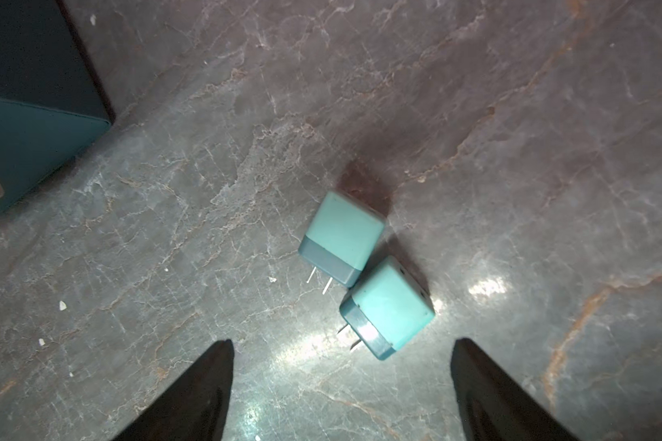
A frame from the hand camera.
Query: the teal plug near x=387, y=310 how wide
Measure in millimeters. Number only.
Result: 48
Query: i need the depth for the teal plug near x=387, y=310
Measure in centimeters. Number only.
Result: 16.3
